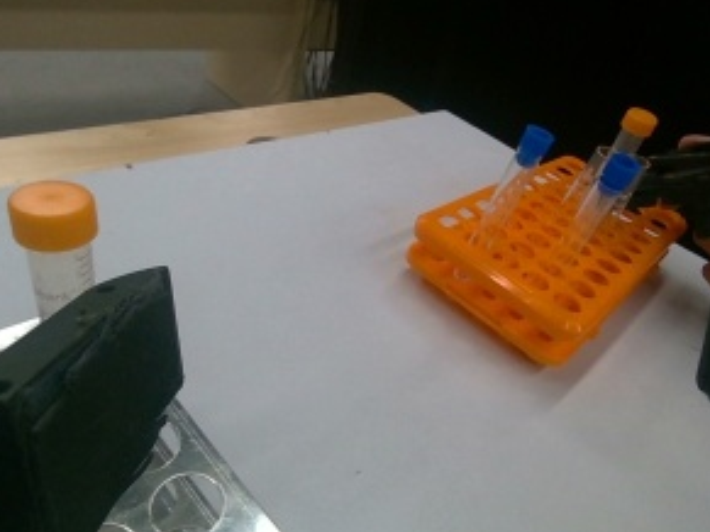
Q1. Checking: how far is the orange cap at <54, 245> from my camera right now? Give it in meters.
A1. about 0.145 meters

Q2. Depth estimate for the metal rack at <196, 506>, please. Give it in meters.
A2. about 0.144 meters

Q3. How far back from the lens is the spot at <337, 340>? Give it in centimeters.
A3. about 30.6 centimeters

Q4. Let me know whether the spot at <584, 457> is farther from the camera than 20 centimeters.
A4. yes

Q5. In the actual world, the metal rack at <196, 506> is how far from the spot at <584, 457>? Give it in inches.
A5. about 8.5 inches

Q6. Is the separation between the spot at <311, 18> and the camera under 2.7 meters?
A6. yes

